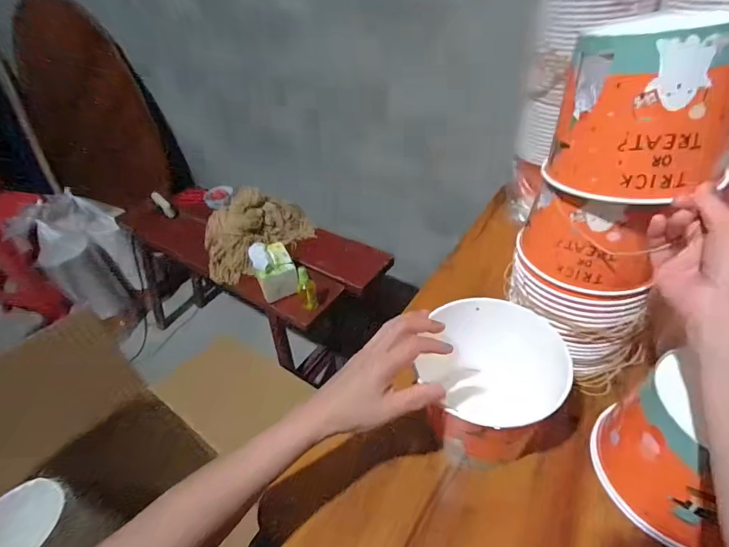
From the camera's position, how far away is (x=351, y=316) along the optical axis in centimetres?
102.5

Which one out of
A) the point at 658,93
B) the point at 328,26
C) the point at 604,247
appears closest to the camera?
the point at 658,93

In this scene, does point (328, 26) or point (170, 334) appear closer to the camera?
point (328, 26)

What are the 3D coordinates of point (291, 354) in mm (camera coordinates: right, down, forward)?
(-207, 228, 1078)

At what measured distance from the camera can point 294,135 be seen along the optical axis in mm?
1141

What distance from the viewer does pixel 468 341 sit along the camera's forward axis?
0.546 m

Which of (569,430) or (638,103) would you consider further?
(569,430)

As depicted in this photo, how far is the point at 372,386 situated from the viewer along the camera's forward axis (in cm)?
35.4

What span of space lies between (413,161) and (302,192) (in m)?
0.363

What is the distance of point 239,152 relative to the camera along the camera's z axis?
113.8cm

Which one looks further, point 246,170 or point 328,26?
point 246,170

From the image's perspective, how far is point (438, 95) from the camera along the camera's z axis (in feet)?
3.168

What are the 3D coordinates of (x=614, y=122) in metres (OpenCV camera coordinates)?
(0.220, -0.133, 0.337)

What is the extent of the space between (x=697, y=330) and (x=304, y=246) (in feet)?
3.273

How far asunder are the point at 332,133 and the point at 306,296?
50.3 centimetres

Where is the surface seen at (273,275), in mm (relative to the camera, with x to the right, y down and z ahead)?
(-224, 5, 938)

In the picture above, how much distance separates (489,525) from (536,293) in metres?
0.270

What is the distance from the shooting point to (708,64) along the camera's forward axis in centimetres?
29.3

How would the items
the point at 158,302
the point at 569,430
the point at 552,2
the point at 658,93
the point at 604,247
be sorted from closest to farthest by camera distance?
the point at 658,93
the point at 604,247
the point at 569,430
the point at 552,2
the point at 158,302

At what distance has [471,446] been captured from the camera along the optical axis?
46.9 cm

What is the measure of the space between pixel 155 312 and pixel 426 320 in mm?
1378

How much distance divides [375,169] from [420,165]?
13.5 centimetres

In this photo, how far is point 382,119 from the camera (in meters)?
1.038
